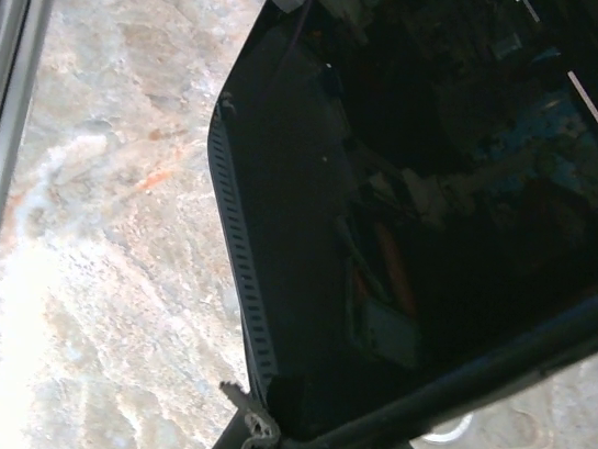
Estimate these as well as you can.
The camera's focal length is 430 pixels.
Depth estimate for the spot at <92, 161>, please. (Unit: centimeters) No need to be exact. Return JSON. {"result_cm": 32}
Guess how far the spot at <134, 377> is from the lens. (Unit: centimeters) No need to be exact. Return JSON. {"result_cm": 26}
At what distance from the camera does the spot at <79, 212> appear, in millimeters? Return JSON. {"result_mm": 302}
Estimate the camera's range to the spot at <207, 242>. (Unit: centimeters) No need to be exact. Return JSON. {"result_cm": 31}
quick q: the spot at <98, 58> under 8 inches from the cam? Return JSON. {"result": false}
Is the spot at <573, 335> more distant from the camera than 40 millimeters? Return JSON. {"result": true}
